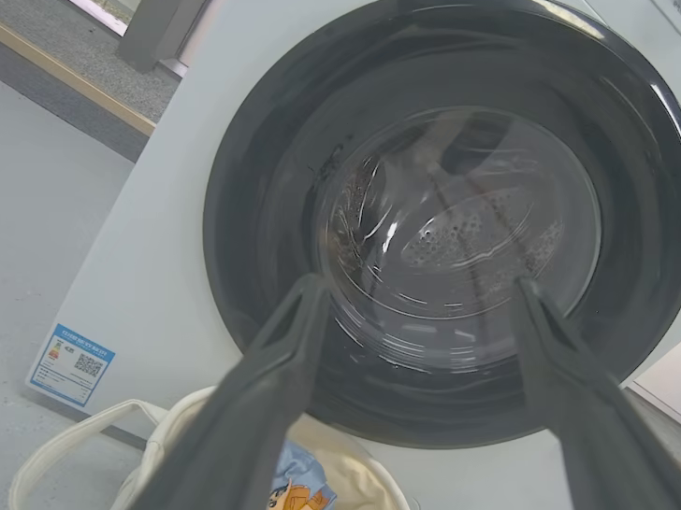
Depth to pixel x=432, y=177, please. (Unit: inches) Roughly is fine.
19 inches

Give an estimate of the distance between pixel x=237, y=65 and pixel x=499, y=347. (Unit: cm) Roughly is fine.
41 centimetres

